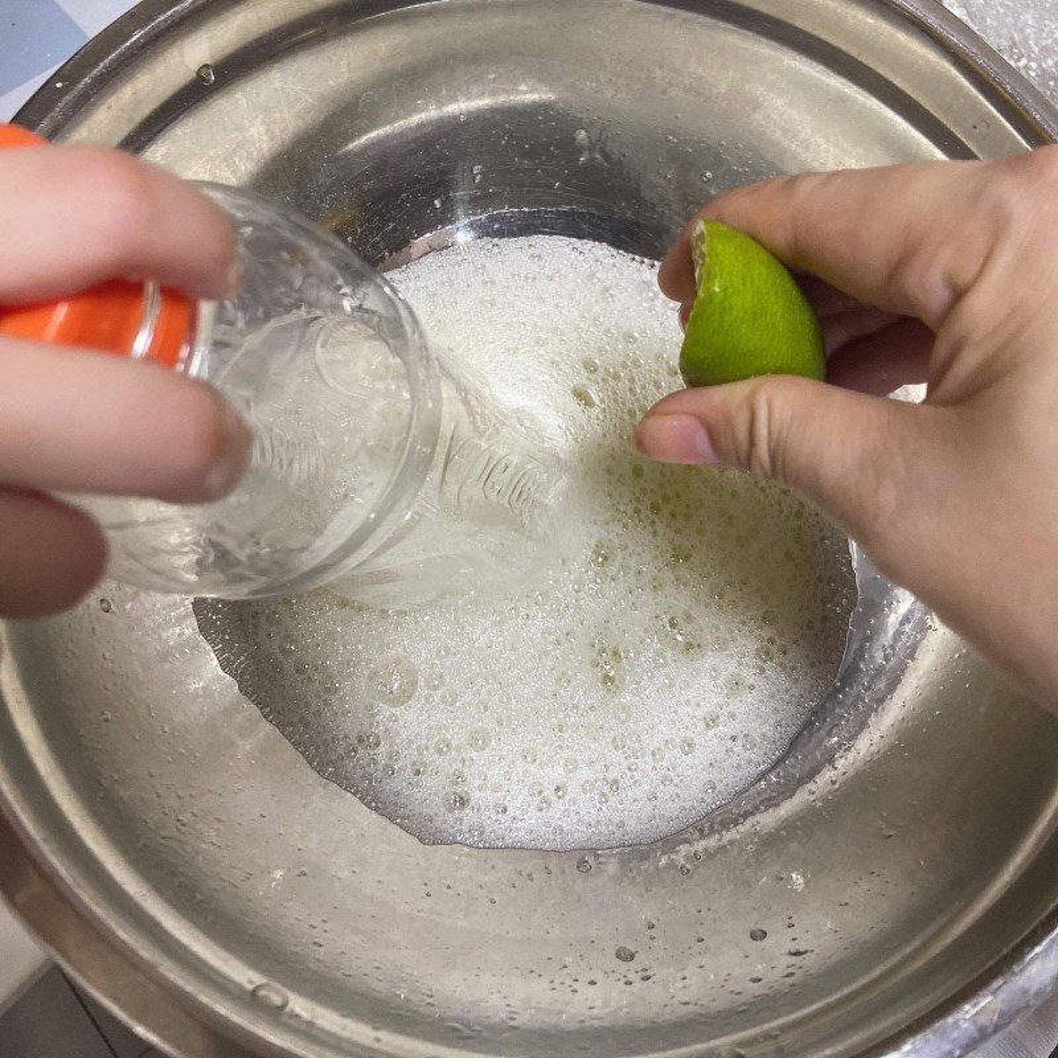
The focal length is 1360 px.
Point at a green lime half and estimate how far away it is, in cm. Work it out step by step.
Location: (745, 314)
Endpoints: (701, 221), (774, 373)
Span in the image = √((774 − 701)² + (373 − 221)²) = 169 px
True span ≈ 3.5 cm
Depth = focal length × true span ÷ span in the image = 1360 × 3.5 ÷ 169 = 28.2 cm
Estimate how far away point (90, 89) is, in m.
0.33
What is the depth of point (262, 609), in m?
0.36
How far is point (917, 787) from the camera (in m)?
0.34
